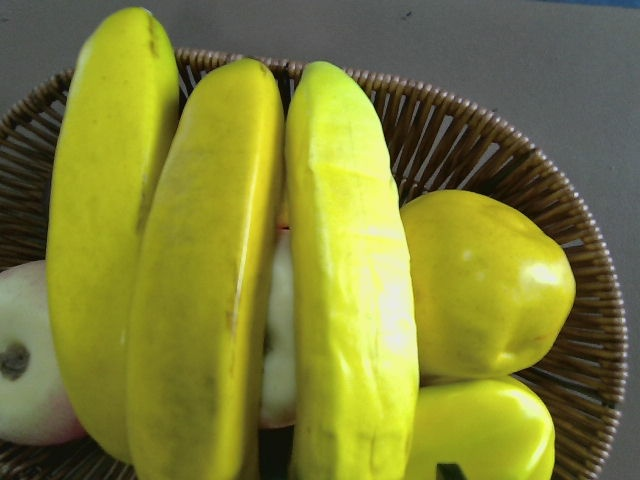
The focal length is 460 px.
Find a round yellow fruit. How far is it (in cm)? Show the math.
Position in the image: (494, 282)
Edge pixels: (481, 195), (503, 374)
Span in the image = sqrt((503 - 481)^2 + (374 - 195)^2) = 180 px
Physical span: about 6.4 cm
Depth = focal length * physical span / span in the image = 460 * 6.4 / 180 = 16.4 cm
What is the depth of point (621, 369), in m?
0.180
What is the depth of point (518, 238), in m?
0.157
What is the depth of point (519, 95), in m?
0.225
